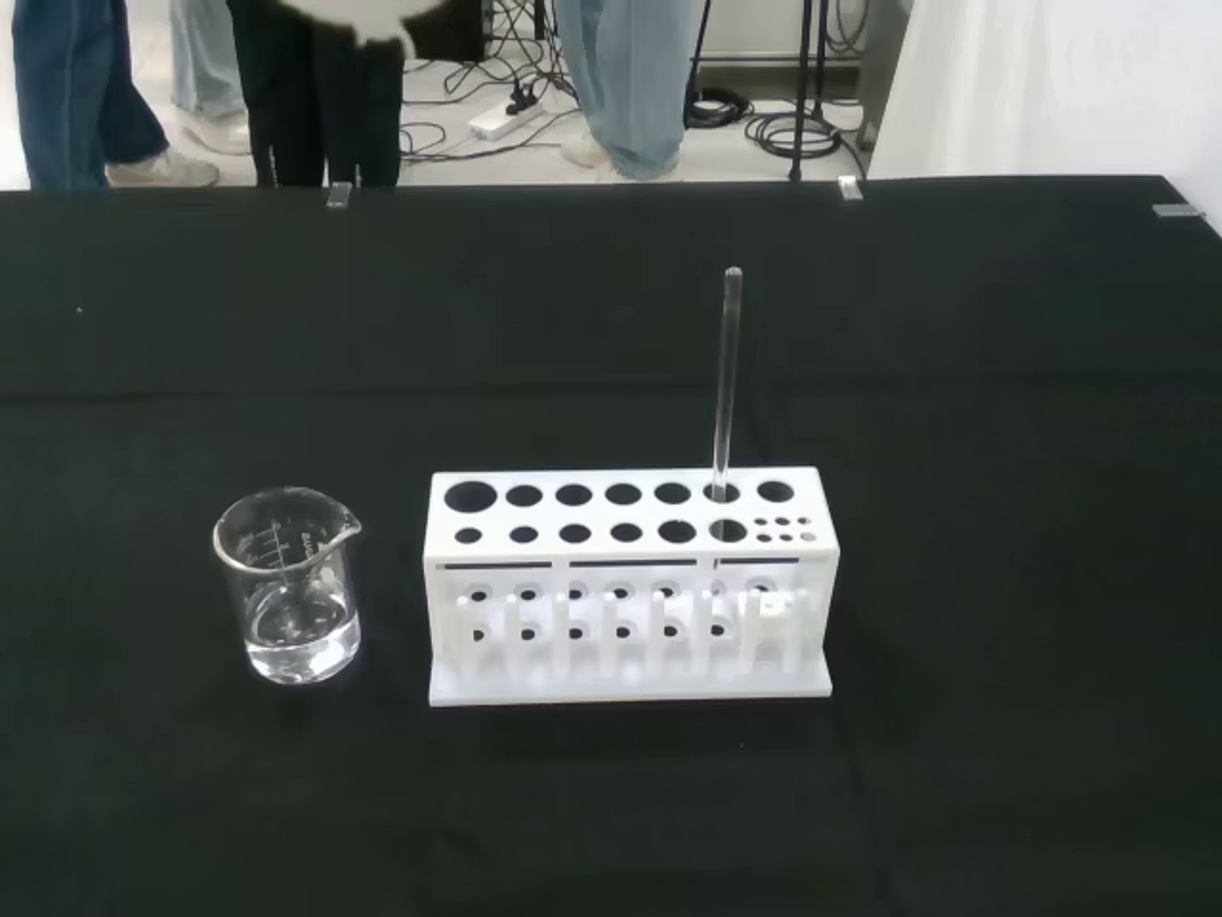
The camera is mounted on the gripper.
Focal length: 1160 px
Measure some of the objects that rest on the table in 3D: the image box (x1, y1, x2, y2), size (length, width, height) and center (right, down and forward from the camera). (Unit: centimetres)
white test tube rack: [424, 468, 840, 707]; [22.5, 9.5, 8.9]; [1.0, 7.4, 67.4] cm

